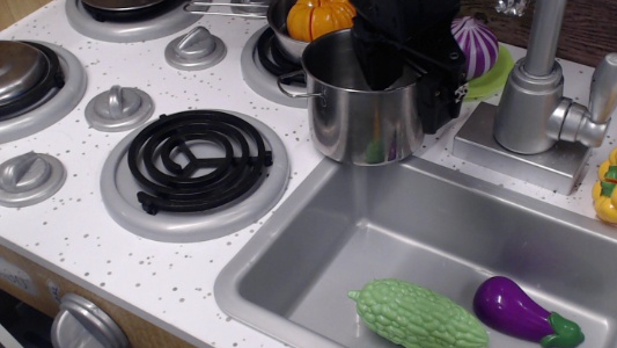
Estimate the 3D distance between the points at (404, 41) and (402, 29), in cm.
0.9
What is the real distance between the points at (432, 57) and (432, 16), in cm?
2.6
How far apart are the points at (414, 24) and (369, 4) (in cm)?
4.7
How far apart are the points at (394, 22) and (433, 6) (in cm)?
2.5
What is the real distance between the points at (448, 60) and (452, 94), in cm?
2.3
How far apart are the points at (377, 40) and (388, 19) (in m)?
0.043
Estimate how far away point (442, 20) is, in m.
0.425
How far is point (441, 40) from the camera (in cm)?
41.6
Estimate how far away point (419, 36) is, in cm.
42.0
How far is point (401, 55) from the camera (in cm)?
44.2
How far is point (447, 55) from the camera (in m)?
0.409
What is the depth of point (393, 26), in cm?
41.3
